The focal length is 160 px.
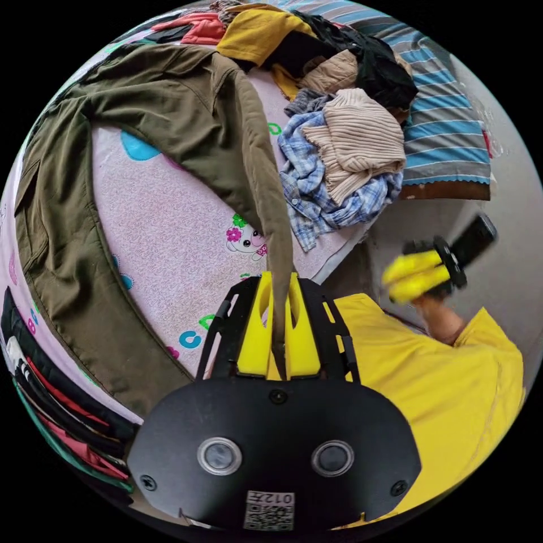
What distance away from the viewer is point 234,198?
28.7 cm

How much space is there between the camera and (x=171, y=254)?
0.254 m

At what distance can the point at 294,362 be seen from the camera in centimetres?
6.5

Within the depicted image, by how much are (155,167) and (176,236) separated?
0.474 feet

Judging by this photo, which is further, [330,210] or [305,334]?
[330,210]

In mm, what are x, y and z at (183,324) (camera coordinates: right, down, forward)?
(-185, 96, 283)

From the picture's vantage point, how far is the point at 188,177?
9.52 inches

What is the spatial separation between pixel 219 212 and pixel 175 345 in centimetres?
29.4

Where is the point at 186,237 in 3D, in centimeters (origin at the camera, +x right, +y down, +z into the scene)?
(-16.4, -7.4, 26.4)

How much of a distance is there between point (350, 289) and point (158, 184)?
1.995 m

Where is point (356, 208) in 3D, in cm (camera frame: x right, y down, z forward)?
(23.0, -19.3, 38.9)

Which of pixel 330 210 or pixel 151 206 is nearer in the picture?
pixel 151 206

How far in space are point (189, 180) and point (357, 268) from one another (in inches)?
77.42

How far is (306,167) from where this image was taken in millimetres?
338

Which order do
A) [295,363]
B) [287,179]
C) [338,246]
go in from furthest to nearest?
1. [338,246]
2. [287,179]
3. [295,363]

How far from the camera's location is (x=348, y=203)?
1.300 ft

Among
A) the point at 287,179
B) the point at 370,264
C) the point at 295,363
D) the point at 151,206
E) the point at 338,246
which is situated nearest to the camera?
the point at 295,363

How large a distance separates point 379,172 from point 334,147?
0.178 meters

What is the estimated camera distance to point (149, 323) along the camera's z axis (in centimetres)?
25.5

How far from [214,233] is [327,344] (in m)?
0.288

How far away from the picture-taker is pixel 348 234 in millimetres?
494

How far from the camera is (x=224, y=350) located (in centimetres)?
6.7

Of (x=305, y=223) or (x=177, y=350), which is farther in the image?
(x=305, y=223)
